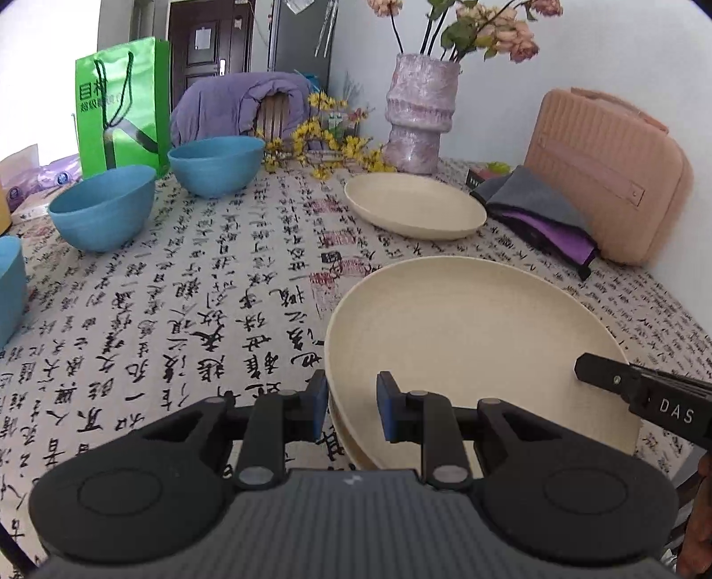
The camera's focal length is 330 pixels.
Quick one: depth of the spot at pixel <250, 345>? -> I'd say 9.1 inches.
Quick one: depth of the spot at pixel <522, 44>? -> I'd say 14.3 inches.
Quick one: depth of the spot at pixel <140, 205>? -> I'd say 11.7 inches.
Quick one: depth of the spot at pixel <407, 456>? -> I'd say 5.7 inches.
